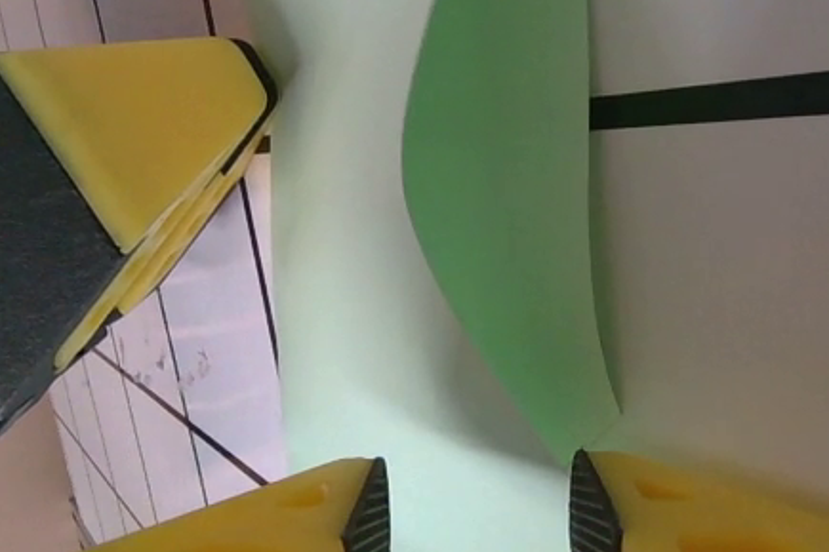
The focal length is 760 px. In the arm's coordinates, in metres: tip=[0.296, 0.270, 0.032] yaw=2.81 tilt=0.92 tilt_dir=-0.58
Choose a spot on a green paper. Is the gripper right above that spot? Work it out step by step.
Green paper: pixel (496, 120)
Where the gripper would land: (581, 443)
Error right in the picture ~ -0.014 m
Error up in the picture ~ 0.044 m
Picture right, in the arm's axes = (cos(yaw), sin(yaw)) = (cos(2.81), sin(2.81)) = (-0.946, 0.326)
Picture up, in the arm's axes = (-sin(yaw), cos(yaw)) = (-0.326, -0.946)
Move = error right * picture right + error up * picture up = -0.014 * (-0.946, 0.326) + 0.044 * (-0.326, -0.946) = (-0.001, -0.046) m
Goal = tip + move = (0.296, 0.270) + (-0.001, -0.046) = (0.295, 0.224) m
Length of the move = sqrt((-0.001)**2 + (-0.046)**2) = 0.046 m
Lined up (within 0.02 m)? 0.046 >= 0.02, so no
